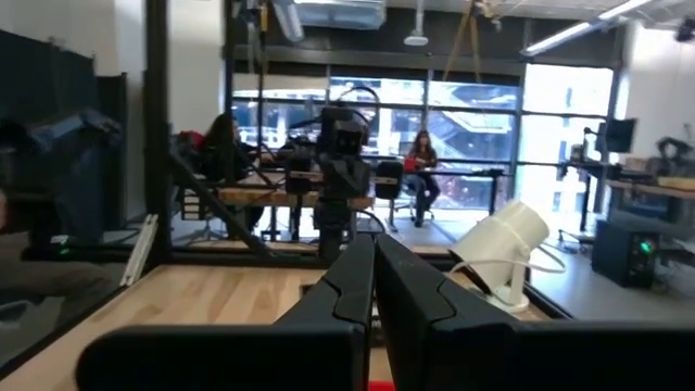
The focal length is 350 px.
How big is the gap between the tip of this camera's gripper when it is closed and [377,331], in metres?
0.399

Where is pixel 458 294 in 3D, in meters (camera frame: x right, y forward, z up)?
(0.022, 0.068, -0.020)

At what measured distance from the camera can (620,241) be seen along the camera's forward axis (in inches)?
115.07

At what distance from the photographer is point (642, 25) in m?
4.130

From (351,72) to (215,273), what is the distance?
13.752 feet

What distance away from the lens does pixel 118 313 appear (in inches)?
21.11

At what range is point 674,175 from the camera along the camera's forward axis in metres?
3.077

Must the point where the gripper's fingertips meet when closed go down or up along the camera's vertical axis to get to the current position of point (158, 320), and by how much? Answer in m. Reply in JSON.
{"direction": "down", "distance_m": 0.171}

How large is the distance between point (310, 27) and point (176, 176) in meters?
4.263

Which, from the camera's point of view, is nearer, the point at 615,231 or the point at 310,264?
the point at 310,264

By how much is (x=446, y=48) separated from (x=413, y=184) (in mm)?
1830

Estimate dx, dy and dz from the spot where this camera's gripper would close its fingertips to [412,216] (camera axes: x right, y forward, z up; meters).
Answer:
(0.786, 4.134, -0.267)

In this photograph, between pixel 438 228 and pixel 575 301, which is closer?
pixel 575 301

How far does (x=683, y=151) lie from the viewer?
3.086 meters

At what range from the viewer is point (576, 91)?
4.500 metres

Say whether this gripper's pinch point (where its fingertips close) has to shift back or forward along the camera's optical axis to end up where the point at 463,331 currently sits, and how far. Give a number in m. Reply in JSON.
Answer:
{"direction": "back", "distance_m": 0.056}

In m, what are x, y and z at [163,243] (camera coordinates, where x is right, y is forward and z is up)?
(-0.384, 0.743, -0.108)

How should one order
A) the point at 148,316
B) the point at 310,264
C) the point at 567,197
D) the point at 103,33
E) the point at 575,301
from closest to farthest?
the point at 148,316 → the point at 310,264 → the point at 575,301 → the point at 103,33 → the point at 567,197

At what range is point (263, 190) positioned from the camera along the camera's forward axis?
71.19 inches

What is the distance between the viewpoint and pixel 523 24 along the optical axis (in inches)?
174.90

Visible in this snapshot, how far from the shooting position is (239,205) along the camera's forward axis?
5.779ft

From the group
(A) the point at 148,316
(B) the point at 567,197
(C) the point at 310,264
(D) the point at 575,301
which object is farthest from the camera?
(B) the point at 567,197

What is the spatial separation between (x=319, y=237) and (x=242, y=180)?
1.388m

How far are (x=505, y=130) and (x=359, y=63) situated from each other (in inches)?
81.77

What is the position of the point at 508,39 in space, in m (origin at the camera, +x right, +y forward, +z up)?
(2.080, 4.472, 1.950)

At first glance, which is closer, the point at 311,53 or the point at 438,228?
the point at 438,228

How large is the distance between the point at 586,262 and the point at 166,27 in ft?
13.314
